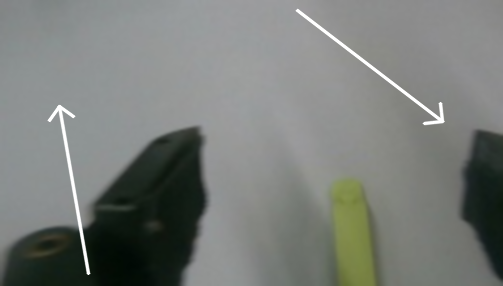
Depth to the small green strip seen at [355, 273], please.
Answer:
Estimated at 14.9 cm.
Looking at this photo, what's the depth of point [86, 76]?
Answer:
The depth is 22.8 cm.
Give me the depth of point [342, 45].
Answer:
The depth is 21.1 cm.
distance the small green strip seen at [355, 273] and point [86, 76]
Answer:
Roughly 16.9 cm in a straight line.
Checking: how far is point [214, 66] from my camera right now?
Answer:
Roughly 21.8 cm.
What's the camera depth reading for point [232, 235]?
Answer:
About 17.5 cm.
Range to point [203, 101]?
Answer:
Looks like 20.8 cm.
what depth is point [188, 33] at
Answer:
The camera is 23.1 cm from point [188, 33].
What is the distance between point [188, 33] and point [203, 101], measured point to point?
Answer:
approx 4.6 cm
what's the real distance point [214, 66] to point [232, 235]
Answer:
Looks like 8.9 cm.
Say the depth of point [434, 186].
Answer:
About 16.9 cm from the camera.
